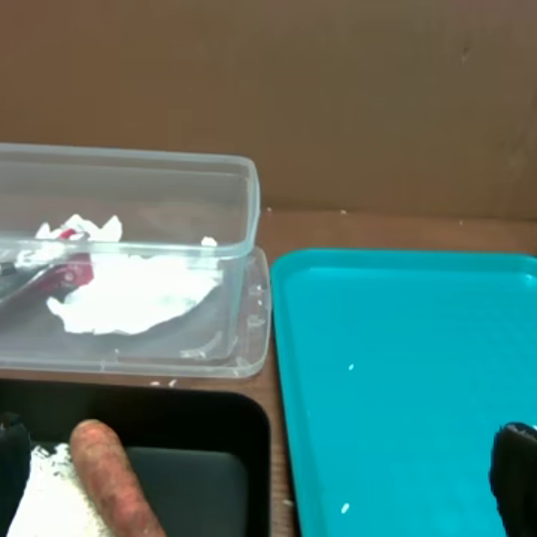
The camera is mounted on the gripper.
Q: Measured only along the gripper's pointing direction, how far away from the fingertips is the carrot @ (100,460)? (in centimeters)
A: 10.9 cm
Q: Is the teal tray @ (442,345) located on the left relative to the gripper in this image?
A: no
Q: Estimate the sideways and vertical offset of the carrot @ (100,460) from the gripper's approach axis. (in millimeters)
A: 84 mm to the left, 126 mm down
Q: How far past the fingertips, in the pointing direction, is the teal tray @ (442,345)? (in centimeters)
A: 25.1 cm
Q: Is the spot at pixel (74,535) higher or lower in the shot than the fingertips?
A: lower
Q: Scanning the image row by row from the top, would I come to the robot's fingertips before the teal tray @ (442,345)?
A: no
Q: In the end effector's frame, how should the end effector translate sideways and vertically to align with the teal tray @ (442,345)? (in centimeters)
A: 14.3 cm to the right, 15.2 cm down
